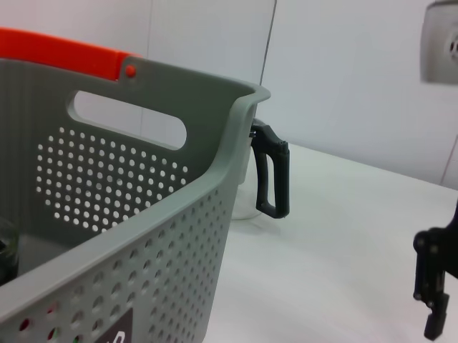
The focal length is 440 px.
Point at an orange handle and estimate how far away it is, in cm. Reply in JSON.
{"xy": [64, 49], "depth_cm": 35.7}
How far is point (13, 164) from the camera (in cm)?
39.1
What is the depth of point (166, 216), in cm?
17.5
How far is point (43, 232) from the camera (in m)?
0.41
